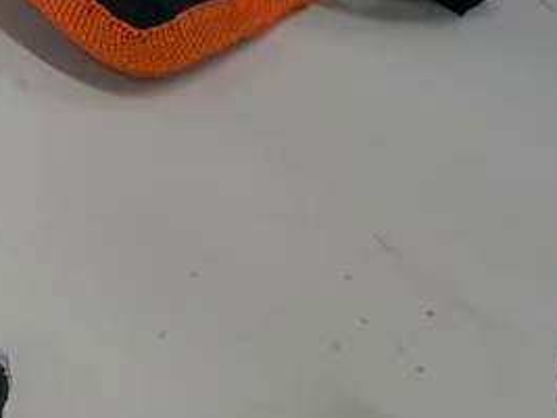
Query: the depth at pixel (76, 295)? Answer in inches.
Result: Approx. 5.0 inches.
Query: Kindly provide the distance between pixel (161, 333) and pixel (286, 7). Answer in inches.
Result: Approx. 3.5 inches.
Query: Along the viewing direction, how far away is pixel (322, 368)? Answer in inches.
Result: Approx. 5.2 inches.
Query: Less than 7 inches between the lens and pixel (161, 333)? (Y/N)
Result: Y.
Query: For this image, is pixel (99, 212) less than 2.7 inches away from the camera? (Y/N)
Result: N.
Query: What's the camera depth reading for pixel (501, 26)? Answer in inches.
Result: Approx. 8.4 inches.
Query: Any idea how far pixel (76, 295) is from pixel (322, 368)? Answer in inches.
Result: Approx. 1.6 inches.
